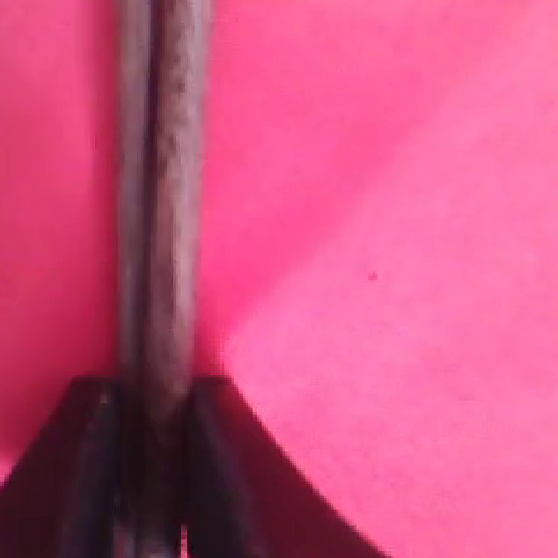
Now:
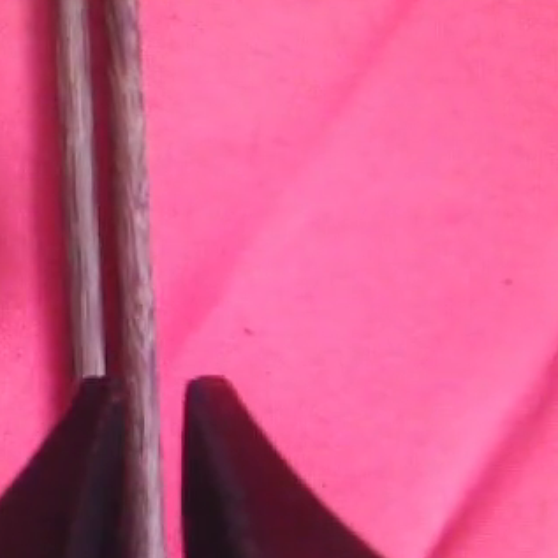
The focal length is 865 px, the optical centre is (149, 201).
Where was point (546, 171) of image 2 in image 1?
out of view
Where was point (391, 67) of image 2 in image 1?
out of view
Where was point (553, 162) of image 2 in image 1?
out of view
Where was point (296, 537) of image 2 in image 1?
on the gripper
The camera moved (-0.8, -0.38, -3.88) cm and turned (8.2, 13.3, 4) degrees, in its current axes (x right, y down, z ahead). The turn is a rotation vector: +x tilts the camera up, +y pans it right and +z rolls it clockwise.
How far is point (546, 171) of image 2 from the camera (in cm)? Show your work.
Match in image 1: out of view, so can't triangulate
Depth by eye ≈ 14.8 cm
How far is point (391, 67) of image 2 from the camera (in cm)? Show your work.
Match in image 1: out of view, so can't triangulate
Depth by eye ≈ 14.5 cm
